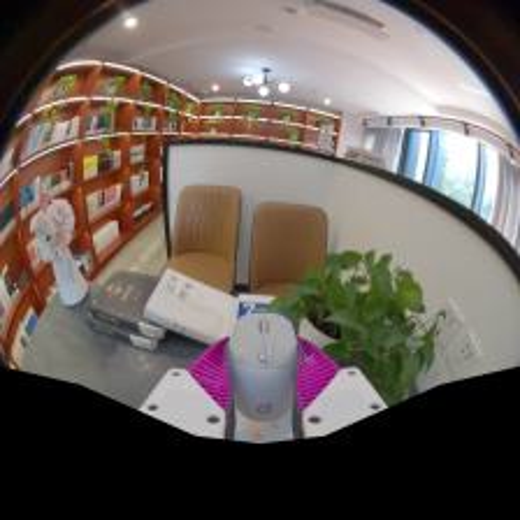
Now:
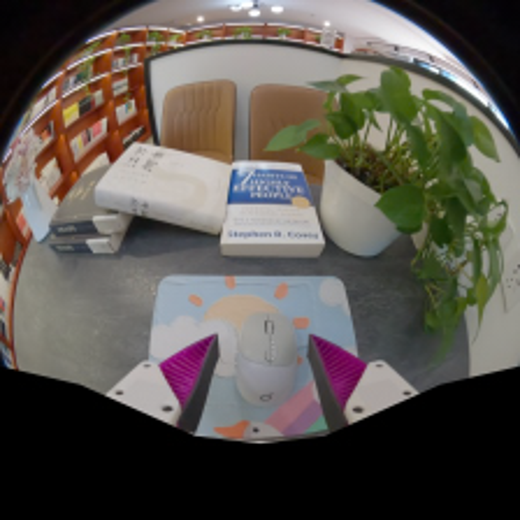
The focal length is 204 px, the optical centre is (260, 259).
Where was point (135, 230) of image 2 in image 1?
[169, 337]
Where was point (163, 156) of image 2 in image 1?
[192, 288]
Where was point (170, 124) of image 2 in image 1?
[183, 221]
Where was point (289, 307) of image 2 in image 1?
hidden
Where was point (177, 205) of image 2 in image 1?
[205, 332]
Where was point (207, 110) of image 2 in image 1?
[216, 215]
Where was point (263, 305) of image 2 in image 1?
hidden
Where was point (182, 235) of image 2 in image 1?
[204, 348]
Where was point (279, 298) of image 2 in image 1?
hidden
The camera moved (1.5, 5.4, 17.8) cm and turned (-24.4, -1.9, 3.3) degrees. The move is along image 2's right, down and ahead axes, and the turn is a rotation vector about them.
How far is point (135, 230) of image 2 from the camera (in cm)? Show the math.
In image 1: (169, 337)
Lens distortion: too large to triangulate
Depth ≈ 30.3 cm
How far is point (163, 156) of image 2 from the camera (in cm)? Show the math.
In image 1: (192, 288)
Lens distortion: too large to triangulate
Depth ≈ 29.3 cm
